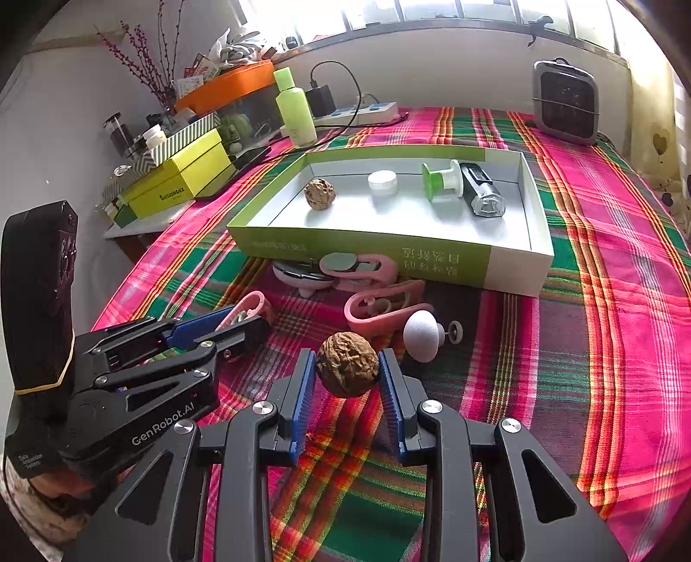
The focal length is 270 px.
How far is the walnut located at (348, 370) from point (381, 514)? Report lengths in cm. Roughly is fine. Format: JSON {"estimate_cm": 7}
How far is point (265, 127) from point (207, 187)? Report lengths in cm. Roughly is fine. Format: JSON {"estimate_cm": 32}
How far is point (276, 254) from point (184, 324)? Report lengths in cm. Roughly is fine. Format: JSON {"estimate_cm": 9}
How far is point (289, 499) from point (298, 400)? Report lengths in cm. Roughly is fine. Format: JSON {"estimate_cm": 7}
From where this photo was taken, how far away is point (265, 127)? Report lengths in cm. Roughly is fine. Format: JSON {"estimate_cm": 60}
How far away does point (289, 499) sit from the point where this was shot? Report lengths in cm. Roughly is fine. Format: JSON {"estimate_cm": 10}
